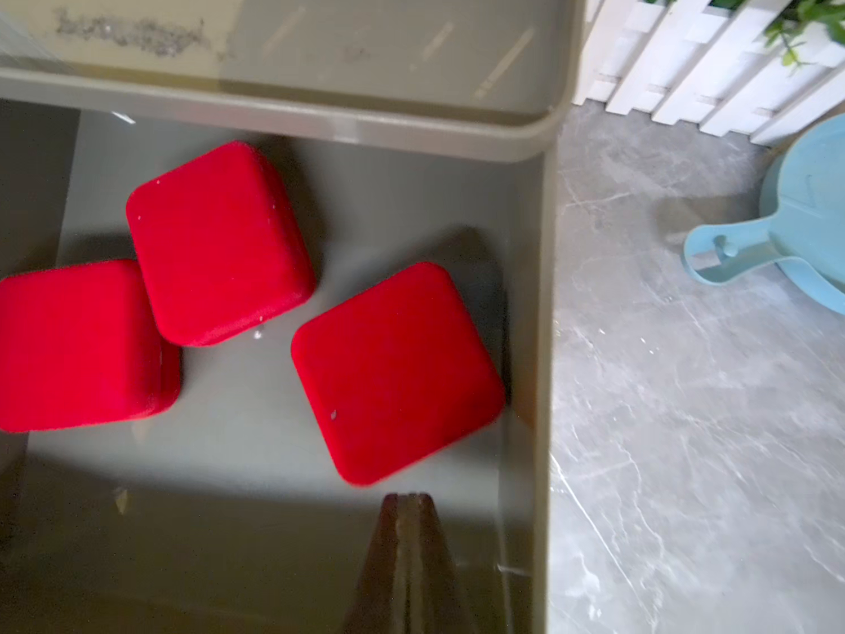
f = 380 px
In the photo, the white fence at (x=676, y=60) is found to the right of the gripper.
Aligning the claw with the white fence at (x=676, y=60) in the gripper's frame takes 0.18m to the right and 0.11m up.
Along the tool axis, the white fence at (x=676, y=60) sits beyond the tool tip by 0.23m.
